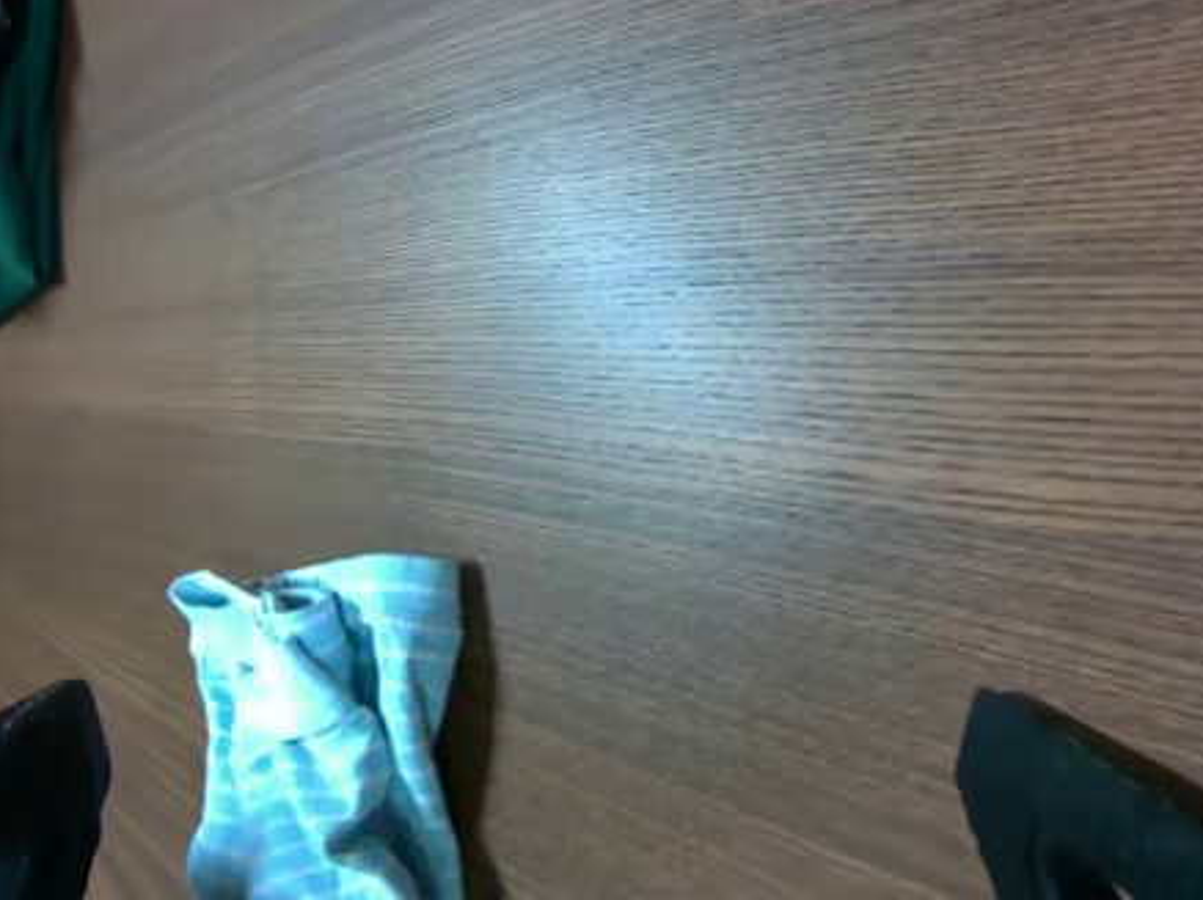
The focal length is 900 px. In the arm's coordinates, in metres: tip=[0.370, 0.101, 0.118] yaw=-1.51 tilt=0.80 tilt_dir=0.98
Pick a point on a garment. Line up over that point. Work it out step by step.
Garment: at (326, 648)
Spot straight below the gripper: (928, 574)
Offset right in the picture ≈ -0.187 m
Offset up in the picture ≈ -0.043 m
Picture right, in the arm's axes = (cos(yaw), sin(yaw)) = (cos(-1.51), sin(-1.51)) = (0.061, -0.998)
Picture up, in the arm's axes = (-sin(yaw), cos(yaw)) = (0.998, 0.061)
Move = offset right · picture right + offset up · picture up = -0.187 · (0.061, -0.998) + (-0.043) · (0.998, 0.061) = (-0.054, 0.184) m
Goal = tip + move = (0.370, 0.101) + (-0.054, 0.184) = (0.316, 0.285) m
Distance to move = √((-0.054)² + 0.184²) = 0.192 m
Lined up already (within 0.02 m)? 0.192 ≥ 0.02, so no
